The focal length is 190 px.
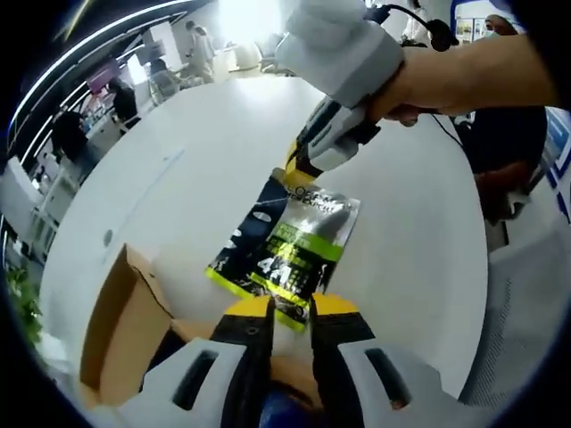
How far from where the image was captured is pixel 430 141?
0.915ft

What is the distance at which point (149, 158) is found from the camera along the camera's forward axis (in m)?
0.351

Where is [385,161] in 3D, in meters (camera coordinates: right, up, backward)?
(0.142, 0.077, -0.254)

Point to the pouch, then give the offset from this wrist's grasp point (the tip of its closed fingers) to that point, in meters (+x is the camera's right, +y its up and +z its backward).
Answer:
(291, 245), offset (0.002, 0.016, -0.072)

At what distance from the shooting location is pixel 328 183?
0.240 m

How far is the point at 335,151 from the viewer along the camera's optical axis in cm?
14.0

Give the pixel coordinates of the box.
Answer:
[119, 330]

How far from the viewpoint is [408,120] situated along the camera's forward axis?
124 millimetres

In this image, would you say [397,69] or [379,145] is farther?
[379,145]

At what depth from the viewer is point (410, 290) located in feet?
0.503

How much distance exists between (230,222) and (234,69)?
4668mm

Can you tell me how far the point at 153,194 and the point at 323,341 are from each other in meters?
0.347

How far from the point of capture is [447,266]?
0.516ft

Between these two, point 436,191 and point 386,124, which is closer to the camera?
point 436,191

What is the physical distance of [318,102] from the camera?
0.380 metres

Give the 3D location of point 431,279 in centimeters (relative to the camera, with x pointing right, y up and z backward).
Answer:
(15.1, -7.3, -15.4)

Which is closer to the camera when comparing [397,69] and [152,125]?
[397,69]

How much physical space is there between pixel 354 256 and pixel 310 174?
0.311ft

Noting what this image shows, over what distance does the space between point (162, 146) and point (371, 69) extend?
0.474 m
